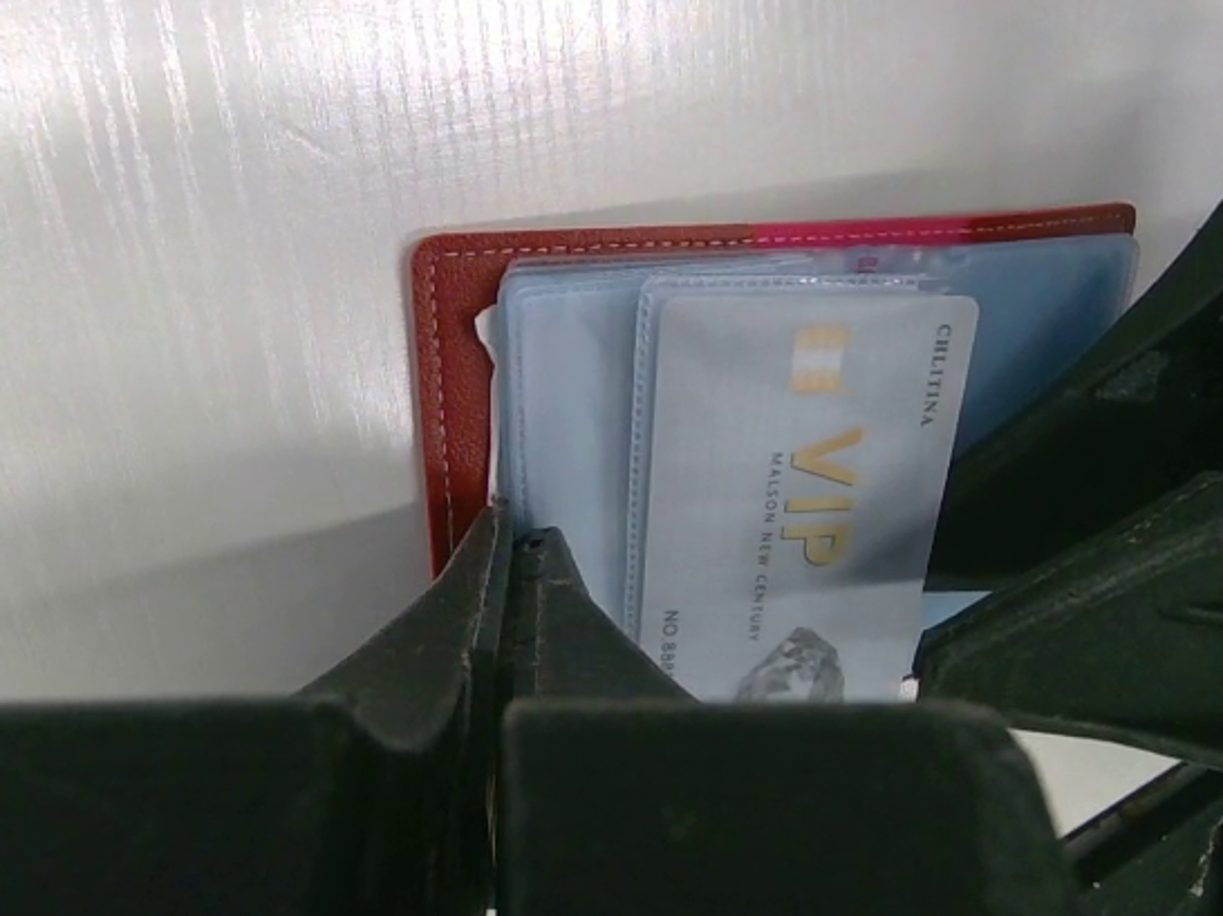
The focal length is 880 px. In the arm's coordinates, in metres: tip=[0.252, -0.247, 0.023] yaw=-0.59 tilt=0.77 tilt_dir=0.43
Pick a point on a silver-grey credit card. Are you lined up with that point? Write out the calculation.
Silver-grey credit card: at (803, 404)
Where the gripper would land if lowered vertically: (509, 530)
Offset right in the picture ≈ 0.039 m
Offset up in the picture ≈ 0.025 m
Picture right, in the arm's axes = (cos(yaw), sin(yaw)) = (cos(-0.59), sin(-0.59)) = (0.831, -0.556)
Picture up, in the arm's axes = (-sin(yaw), cos(yaw)) = (0.556, 0.831)
Move = offset right × picture right + offset up × picture up = 0.039 × (0.831, -0.556) + 0.025 × (0.556, 0.831) = (0.046, -0.001) m
Goal = tip + move = (0.252, -0.247) + (0.046, -0.001) = (0.298, -0.248) m
Distance to move = √(0.046² + (-0.001)²) = 0.046 m
Lined up (within 0.02 m)? 0.046 ≥ 0.02, so no
